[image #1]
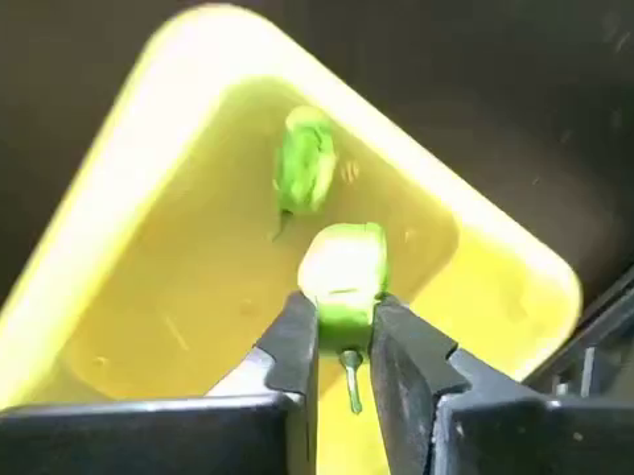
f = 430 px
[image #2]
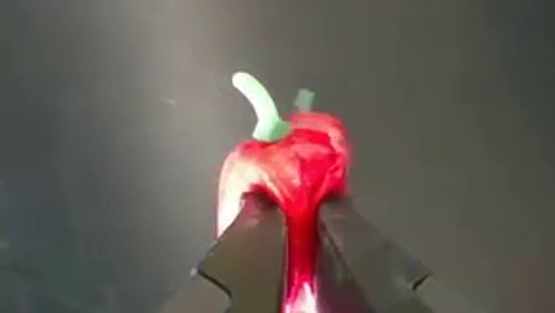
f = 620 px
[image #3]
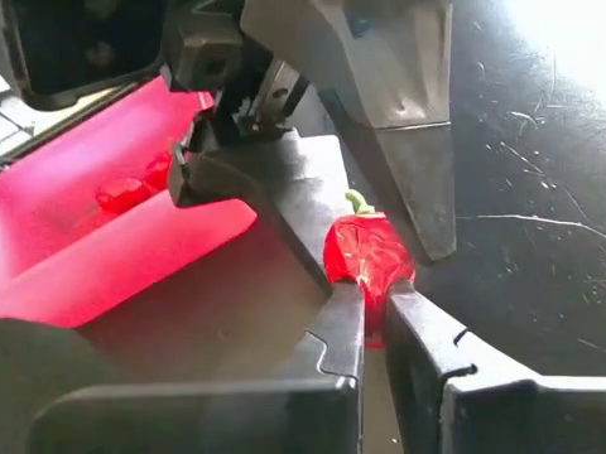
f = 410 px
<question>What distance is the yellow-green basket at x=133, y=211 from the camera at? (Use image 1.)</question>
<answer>16.5 centimeters</answer>
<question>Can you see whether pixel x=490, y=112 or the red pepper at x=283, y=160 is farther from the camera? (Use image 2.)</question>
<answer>pixel x=490, y=112</answer>
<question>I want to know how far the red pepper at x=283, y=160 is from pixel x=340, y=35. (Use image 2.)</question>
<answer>20.7 centimeters</answer>
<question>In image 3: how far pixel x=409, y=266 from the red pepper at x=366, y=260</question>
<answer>1.2 centimeters</answer>
